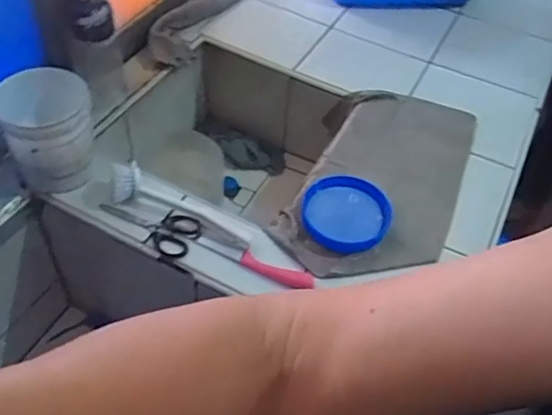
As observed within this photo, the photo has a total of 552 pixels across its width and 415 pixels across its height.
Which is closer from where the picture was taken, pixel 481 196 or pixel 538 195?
pixel 481 196

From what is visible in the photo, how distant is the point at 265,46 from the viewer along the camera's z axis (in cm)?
103.4

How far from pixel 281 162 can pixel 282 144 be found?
1.51 inches

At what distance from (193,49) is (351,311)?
79.1cm

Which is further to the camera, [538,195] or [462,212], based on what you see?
[538,195]

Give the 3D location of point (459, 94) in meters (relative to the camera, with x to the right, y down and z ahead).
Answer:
(0.321, -0.198, 0.970)

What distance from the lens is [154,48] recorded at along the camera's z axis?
0.945m

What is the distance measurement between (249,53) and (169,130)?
0.647 ft

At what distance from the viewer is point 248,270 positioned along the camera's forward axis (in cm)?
70.9

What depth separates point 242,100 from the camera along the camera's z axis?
3.526 feet

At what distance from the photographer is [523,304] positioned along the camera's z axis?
267 millimetres

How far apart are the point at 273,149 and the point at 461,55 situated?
1.317ft

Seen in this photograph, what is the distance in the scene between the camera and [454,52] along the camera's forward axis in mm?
1047

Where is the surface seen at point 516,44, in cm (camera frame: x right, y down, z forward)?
(46.1, -31.2, 106.4)

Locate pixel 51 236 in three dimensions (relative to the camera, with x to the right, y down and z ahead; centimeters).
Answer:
(-33.6, 4.3, 83.2)

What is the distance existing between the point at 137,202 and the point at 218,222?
0.117m

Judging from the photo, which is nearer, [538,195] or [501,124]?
[501,124]

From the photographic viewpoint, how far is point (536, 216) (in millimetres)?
1848

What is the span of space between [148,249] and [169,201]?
0.071m

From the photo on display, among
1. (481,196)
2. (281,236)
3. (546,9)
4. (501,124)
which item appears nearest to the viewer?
(281,236)

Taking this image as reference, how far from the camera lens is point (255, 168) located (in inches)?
43.10

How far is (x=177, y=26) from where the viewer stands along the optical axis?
99.5 cm

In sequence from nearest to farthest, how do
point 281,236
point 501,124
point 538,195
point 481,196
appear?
point 281,236, point 481,196, point 501,124, point 538,195
